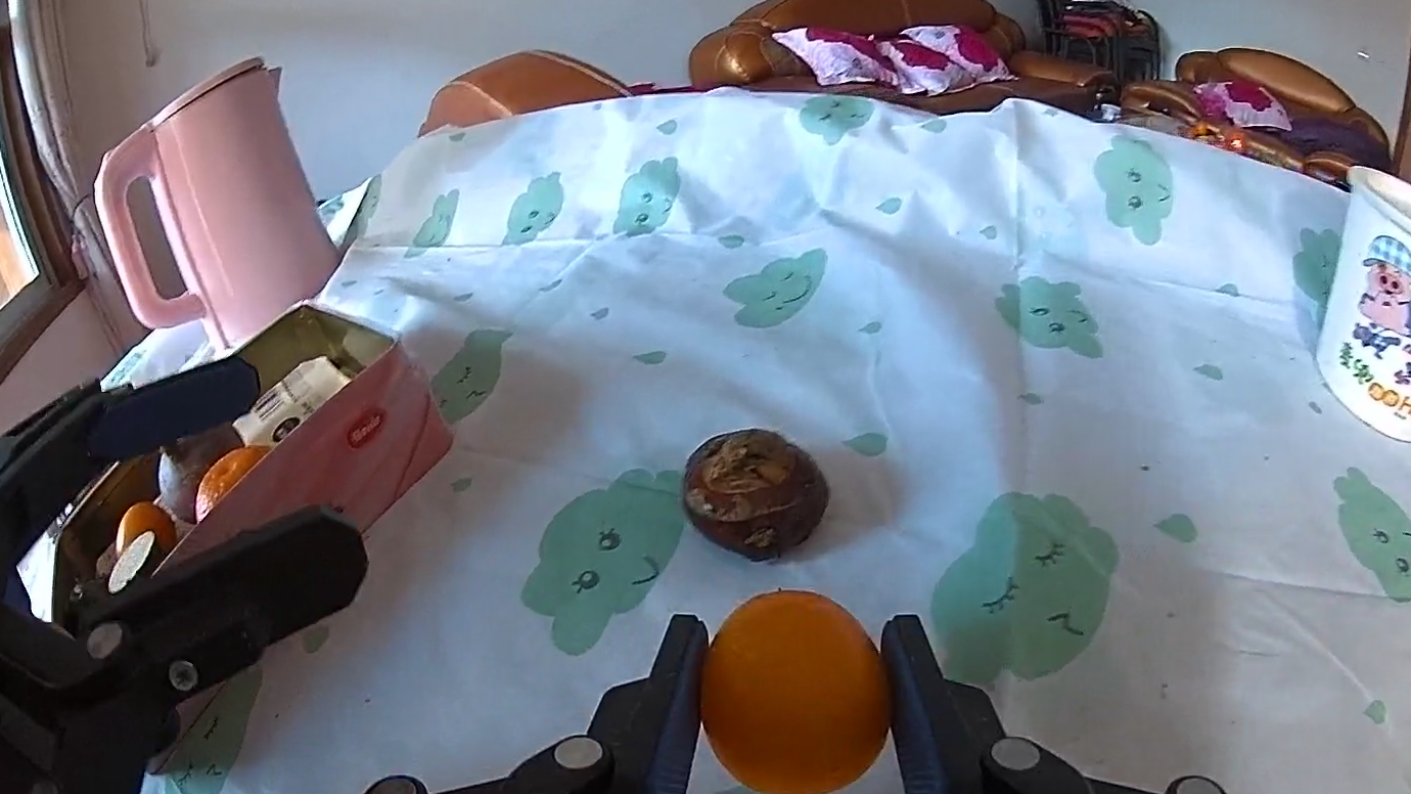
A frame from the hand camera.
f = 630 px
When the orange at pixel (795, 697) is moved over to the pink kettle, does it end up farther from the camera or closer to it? farther
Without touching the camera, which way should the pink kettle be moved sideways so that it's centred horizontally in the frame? right
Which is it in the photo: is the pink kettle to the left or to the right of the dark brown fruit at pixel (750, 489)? left
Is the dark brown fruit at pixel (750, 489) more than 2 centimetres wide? yes
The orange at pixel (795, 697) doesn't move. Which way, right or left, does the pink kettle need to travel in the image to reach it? right
